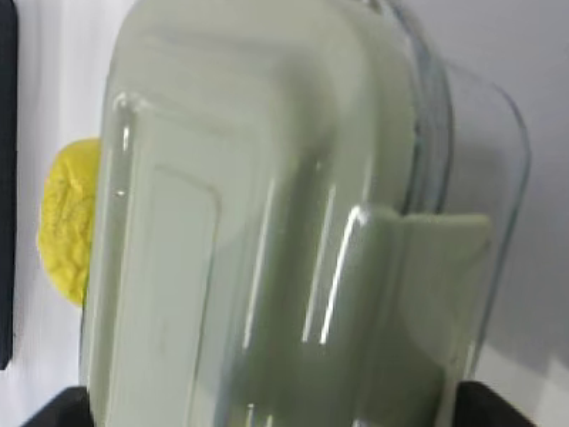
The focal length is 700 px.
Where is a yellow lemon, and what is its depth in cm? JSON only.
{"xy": [67, 207], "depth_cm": 24.7}
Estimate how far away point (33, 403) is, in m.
0.428
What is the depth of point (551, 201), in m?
0.140
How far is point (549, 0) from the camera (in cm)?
13.9
